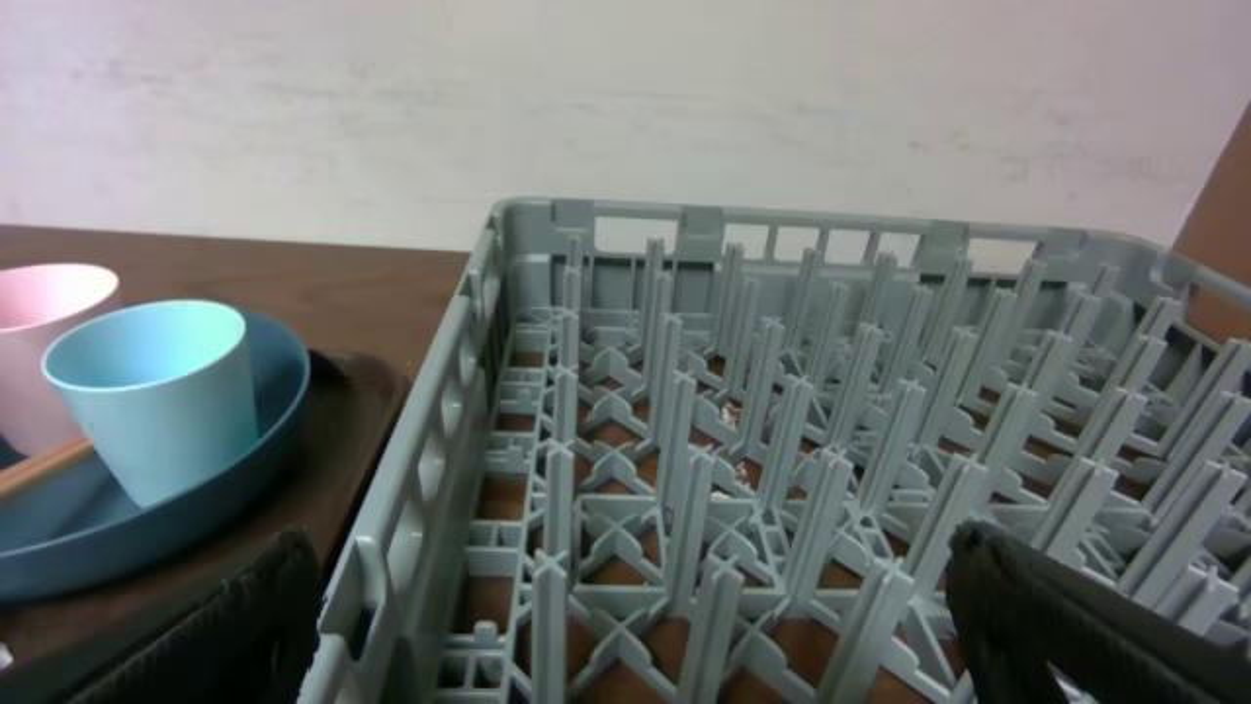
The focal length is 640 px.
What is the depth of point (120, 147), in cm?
56.3
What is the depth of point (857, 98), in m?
0.54
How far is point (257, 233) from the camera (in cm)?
60.3
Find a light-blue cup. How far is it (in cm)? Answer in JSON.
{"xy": [180, 440], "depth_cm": 27.7}
